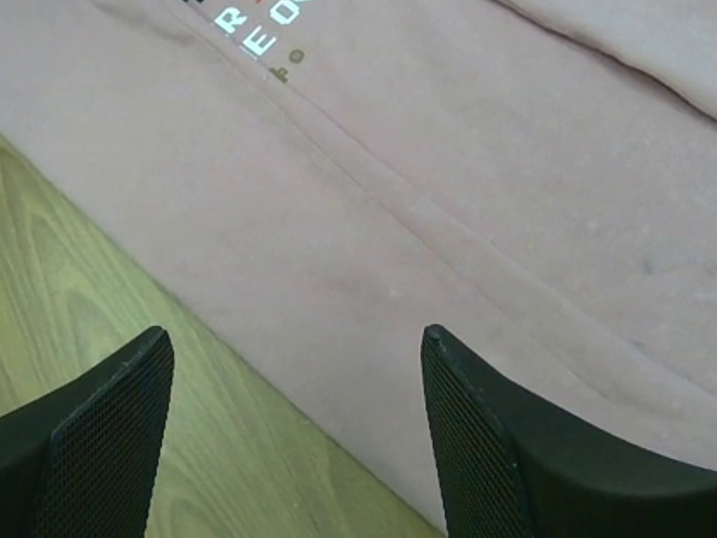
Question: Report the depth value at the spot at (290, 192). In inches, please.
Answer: around 11.9 in

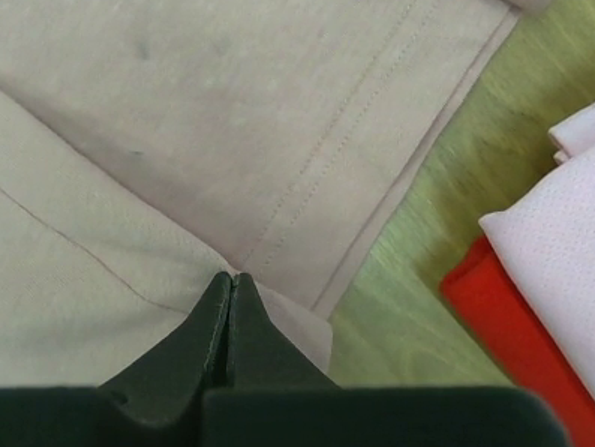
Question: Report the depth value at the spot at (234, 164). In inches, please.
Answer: around 7.1 in

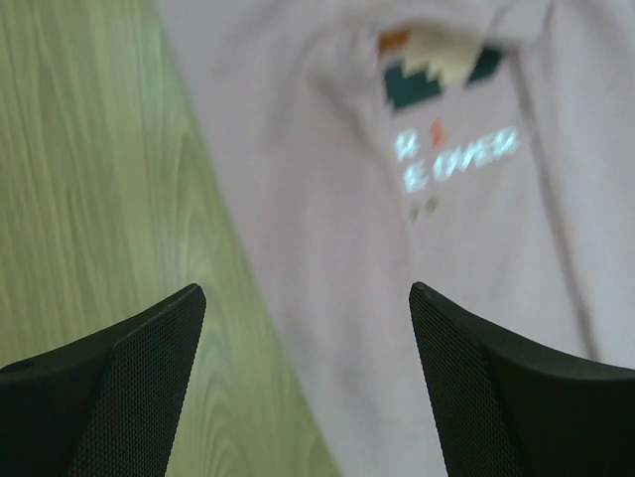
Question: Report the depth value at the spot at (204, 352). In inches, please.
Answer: around 10.2 in

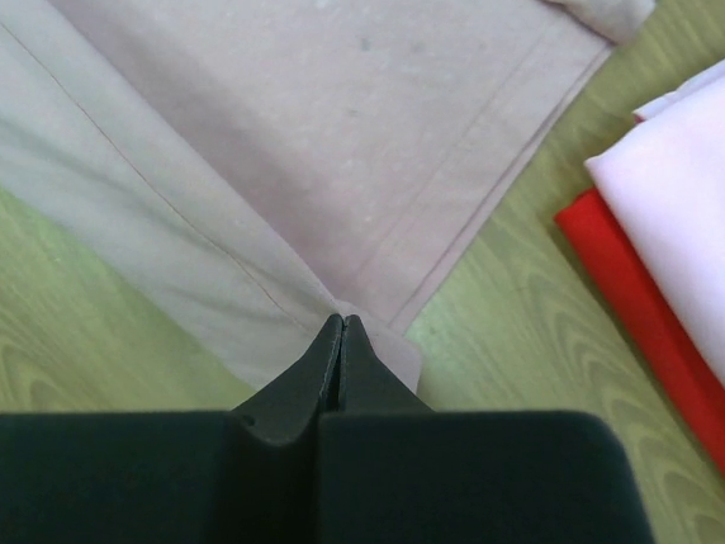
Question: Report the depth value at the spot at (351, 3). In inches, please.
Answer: around 8.8 in

